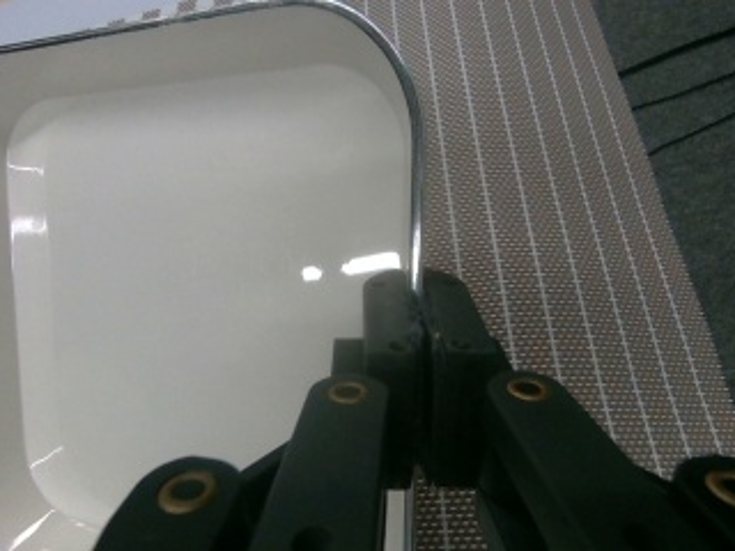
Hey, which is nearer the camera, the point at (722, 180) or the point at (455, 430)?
the point at (455, 430)

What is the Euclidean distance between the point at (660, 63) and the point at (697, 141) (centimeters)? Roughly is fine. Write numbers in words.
twenty centimetres

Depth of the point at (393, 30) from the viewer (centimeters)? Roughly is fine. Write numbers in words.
twenty-two centimetres

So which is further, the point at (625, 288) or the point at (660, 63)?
the point at (660, 63)

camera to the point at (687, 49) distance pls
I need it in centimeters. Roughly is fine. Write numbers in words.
ninety-seven centimetres

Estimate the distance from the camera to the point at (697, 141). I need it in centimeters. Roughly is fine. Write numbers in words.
eighty-eight centimetres

